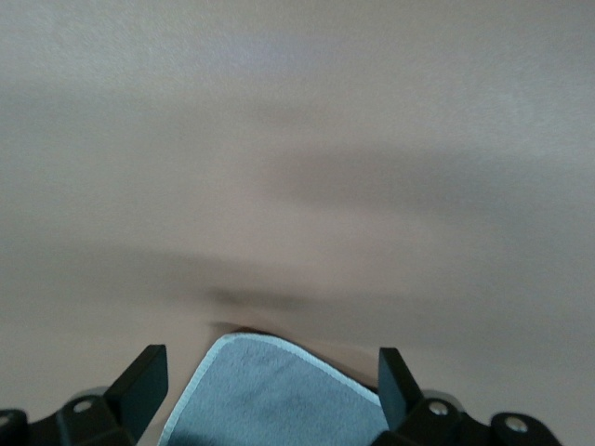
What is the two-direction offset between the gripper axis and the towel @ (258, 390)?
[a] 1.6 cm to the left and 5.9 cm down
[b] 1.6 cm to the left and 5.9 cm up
a
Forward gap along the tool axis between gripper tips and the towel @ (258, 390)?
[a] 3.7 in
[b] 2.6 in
b
